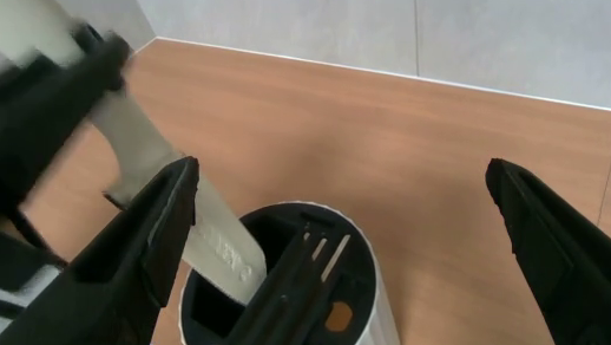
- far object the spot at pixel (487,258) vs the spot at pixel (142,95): The spot at pixel (142,95).
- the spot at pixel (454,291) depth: 455 mm.
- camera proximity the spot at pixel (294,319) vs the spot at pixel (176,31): The spot at pixel (294,319).
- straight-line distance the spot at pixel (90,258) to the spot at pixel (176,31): 1132 mm.
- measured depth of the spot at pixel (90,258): 80 mm.
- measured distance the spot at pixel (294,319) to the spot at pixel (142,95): 851 mm.
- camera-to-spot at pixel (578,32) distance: 529 mm.
